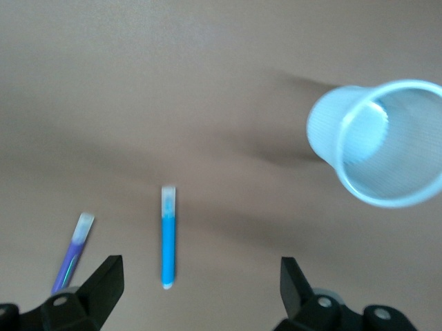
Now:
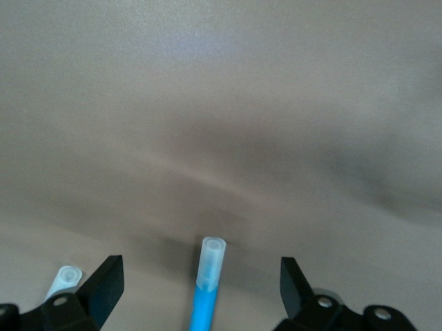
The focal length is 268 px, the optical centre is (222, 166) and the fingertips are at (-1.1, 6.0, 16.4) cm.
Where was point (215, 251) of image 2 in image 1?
[169, 192]
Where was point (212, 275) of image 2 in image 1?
[170, 208]
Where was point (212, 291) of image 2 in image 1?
[171, 219]
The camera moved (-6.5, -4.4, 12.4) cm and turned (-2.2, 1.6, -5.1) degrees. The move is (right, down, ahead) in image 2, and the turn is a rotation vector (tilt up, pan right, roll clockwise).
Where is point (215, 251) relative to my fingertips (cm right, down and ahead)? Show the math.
Same point in image 1: (169, 192)
Lens distortion: small
Corrected for the turn = (169, 192) rotated by (2.2, -1.6, 5.1) degrees = (160, 177)
Shift in y = 177 − 251 = -74 px
Pixels from centre = 177 − 166 = 11 px
Depth = (focal length × move down − pixels from centre × move ahead) ÷ shift = (268 × (-4.4) − 11 × 12.4) ÷ (-74) = (-1179.2 − 136.4) ÷ (-74) = -1315.6 ÷ (-74) = 17.8 cm
Right of the camera = (x − centre x) × depth ÷ focal length = (215 − 222) × 17.8 ÷ 268 = -0.5 cm
Down from the camera = (y − centre y) × depth ÷ focal length = (251 − 166) × 17.8 ÷ 268 = 5.6 cm
Offset = (right, down, depth) − fingertips = (-0.5, 5.6, 17.8) − (-1.1, 6.0, 16.4) = (0.6, -0.4, 1.4) cm
Between the fingers? maybe
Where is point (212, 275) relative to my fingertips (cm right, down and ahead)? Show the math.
Same point in image 1: (170, 208)
Lens distortion: small
Corrected for the turn = (170, 208) rotated by (2.2, -1.6, 5.1) degrees = (159, 193)
Shift in y = 193 − 275 = -82 px
Pixels from centre = 193 − 166 = 27 px
Depth = (focal length × move down − pixels from centre × move ahead) ÷ shift = (268 × (-4.4) − 27 × 12.4) ÷ (-82) = (-1179.2 − 334.8) ÷ (-82) = -1514 ÷ (-82) = 18.5 cm
Right of the camera = (x − centre x) × depth ÷ focal length = (212 − 222) × 18.5 ÷ 268 = -0.7 cm
Down from the camera = (y − centre y) × depth ÷ focal length = (275 − 166) × 18.5 ÷ 268 = 7.5 cm
Offset = (right, down, depth) − fingertips = (-0.7, 7.5, 18.5) − (-1.1, 6.0, 16.4) = (0.4, 1.5, 2.1) cm
Between the fingers? no
